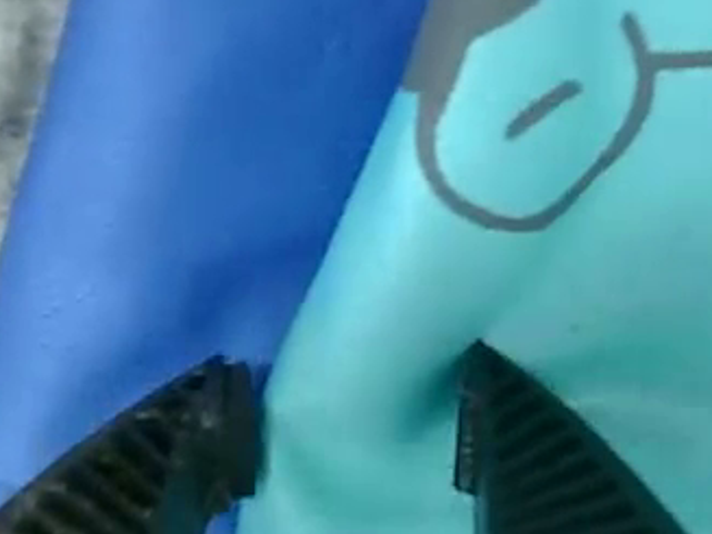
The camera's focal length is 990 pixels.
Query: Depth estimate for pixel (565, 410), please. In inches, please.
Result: Roughly 4.5 in from the viewpoint.
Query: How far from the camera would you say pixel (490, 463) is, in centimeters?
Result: It's about 10.8 cm away.
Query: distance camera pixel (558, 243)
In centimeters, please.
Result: Pixel (558, 243) sits about 12.0 cm away.
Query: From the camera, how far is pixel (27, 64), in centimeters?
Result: The depth is 12.5 cm.
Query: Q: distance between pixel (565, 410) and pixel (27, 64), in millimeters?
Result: Around 79 mm, point to point.
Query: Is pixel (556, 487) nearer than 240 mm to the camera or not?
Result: Yes.
